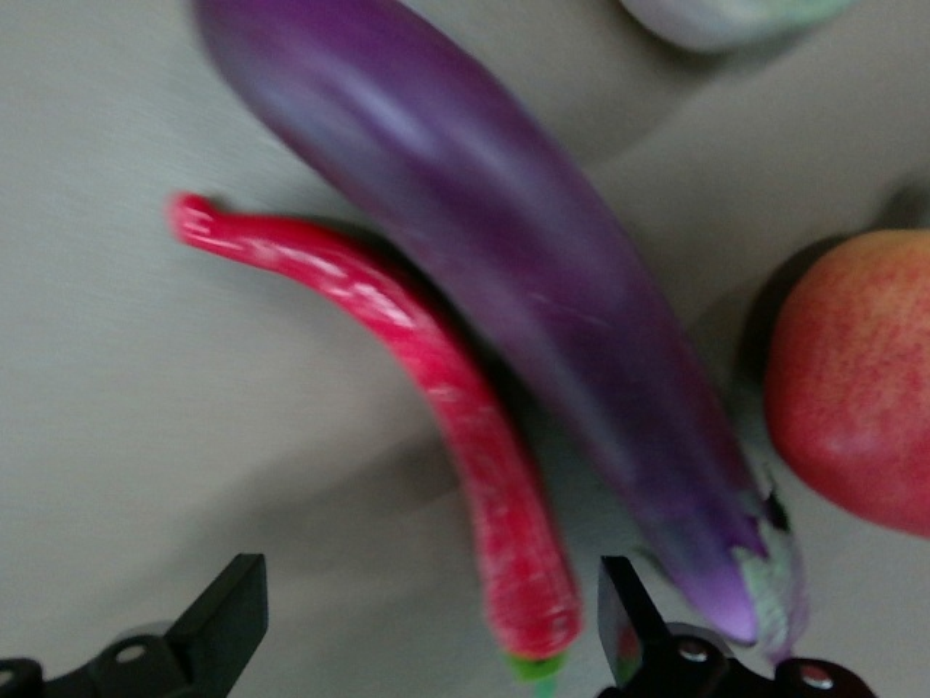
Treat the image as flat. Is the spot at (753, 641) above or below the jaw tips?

below

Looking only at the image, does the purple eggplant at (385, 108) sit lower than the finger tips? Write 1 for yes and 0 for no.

0

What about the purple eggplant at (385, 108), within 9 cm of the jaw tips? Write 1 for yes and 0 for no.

0

